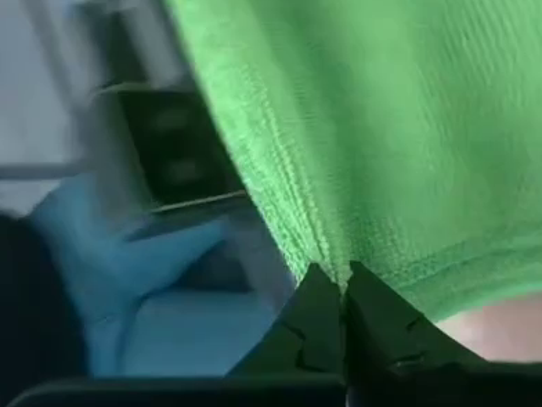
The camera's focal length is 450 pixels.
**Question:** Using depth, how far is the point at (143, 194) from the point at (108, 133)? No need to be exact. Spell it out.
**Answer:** One inch

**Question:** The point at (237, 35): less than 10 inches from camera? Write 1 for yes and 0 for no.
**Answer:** 1

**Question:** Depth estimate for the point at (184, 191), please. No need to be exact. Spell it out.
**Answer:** Five inches

